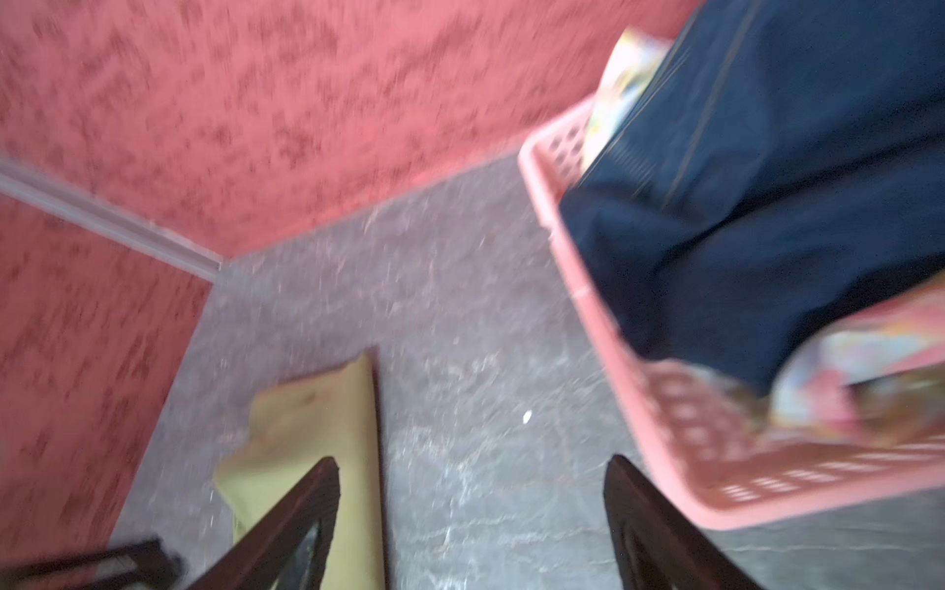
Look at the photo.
How far off is the flowered skirt at (x=843, y=368) from the hand's fingertips? (in mm) A rough figure will do. Leave out the unit.
Answer: 176
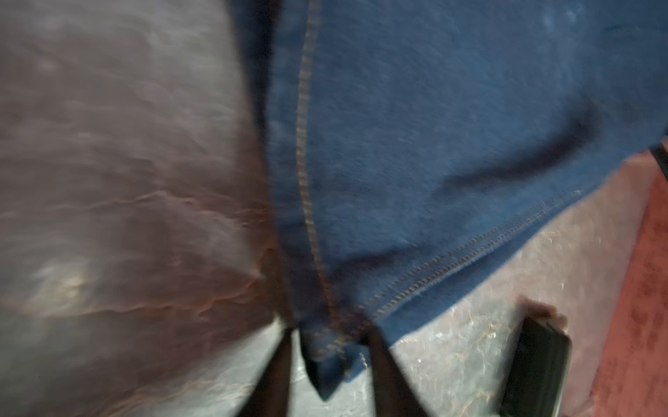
How far off is the denim skirt at (x=433, y=126) from the hand's fingertips? (in mm) A rough figure will do. Leave out the unit.
Answer: 96
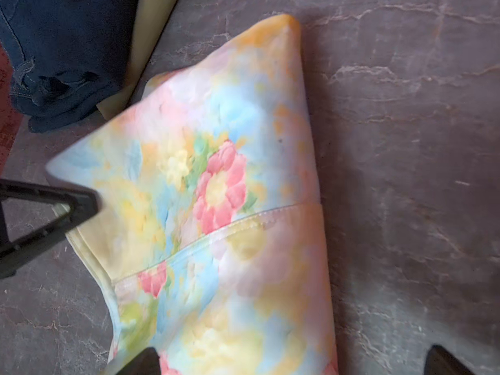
How far off is the olive-green skirt at (x=151, y=33) from the hand's fingertips? (in mm) A rough figure will do. Leave out the unit.
Answer: 318
